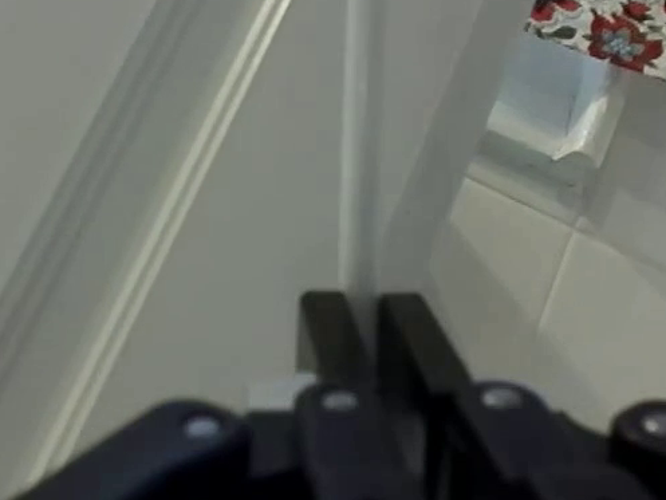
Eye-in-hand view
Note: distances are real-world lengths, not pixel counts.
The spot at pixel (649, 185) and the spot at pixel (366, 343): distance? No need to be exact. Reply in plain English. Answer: About 52 cm apart.
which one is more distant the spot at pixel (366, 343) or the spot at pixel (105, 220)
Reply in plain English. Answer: The spot at pixel (105, 220).
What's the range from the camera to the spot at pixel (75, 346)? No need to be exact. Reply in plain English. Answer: Around 22 cm.
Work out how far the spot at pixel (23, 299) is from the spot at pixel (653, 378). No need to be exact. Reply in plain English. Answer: It's about 47 cm.
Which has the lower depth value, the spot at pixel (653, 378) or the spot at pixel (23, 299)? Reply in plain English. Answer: The closer one is the spot at pixel (23, 299).
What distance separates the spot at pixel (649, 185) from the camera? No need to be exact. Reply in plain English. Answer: Close to 64 cm.
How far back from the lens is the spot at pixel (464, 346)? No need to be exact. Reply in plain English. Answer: Around 59 cm.
